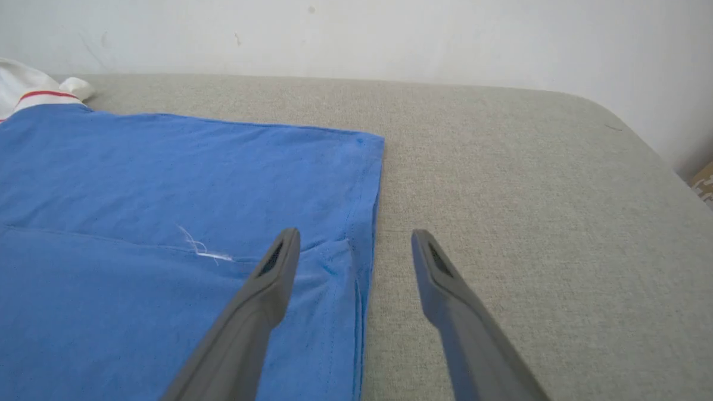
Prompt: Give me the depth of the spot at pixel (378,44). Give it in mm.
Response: 499

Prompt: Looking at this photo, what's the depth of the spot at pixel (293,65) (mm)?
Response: 527

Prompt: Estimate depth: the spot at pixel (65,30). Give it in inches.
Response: 19.2

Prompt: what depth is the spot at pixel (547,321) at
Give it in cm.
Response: 16.9

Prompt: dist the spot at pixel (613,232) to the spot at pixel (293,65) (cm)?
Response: 50.5

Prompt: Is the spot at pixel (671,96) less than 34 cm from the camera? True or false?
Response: False

